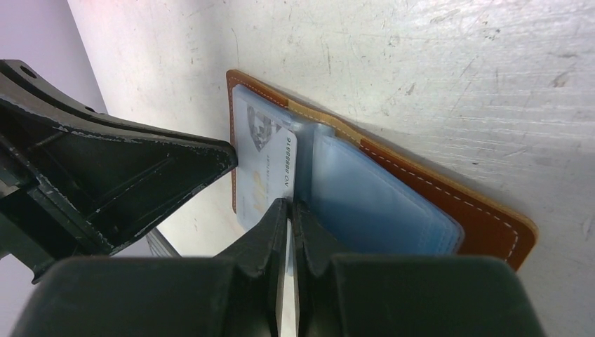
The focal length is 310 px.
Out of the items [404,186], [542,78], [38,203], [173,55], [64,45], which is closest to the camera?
[542,78]

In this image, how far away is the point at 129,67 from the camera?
35.3 cm

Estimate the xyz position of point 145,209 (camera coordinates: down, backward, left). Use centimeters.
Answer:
(2.3, -16.5, 8.1)

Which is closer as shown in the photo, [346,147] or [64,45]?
[346,147]

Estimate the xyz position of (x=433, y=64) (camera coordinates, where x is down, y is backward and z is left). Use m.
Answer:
(-0.030, -0.087, -0.040)

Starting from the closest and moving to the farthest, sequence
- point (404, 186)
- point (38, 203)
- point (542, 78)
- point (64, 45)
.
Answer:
point (542, 78)
point (404, 186)
point (38, 203)
point (64, 45)

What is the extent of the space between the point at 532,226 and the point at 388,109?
5.3 centimetres

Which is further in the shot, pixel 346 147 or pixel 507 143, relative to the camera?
pixel 346 147

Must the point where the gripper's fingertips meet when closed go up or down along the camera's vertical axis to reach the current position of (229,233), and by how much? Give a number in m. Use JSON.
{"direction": "down", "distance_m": 0.041}

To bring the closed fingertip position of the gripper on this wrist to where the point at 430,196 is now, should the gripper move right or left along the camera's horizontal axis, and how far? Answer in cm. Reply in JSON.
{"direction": "right", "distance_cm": 4.7}

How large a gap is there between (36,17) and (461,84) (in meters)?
0.722

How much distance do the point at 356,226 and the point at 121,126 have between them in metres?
0.133

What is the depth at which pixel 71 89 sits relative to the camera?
0.587 meters

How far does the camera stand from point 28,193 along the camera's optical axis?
5.15 inches

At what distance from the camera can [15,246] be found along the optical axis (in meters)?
0.128

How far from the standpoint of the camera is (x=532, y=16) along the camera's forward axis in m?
0.067

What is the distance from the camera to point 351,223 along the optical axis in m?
0.120

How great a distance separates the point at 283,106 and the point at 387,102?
57mm

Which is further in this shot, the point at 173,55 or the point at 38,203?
the point at 173,55

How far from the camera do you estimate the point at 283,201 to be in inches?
5.58

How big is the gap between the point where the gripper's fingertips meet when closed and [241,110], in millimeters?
56

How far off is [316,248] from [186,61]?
0.626 feet

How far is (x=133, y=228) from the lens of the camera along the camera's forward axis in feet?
0.528

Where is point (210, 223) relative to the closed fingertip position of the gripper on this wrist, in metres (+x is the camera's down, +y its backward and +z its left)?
(0.039, -0.162, 0.084)

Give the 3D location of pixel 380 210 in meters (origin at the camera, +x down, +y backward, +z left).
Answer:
(0.015, -0.107, -0.030)

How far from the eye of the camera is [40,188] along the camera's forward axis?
13.2 centimetres

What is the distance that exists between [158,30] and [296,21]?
0.555 ft
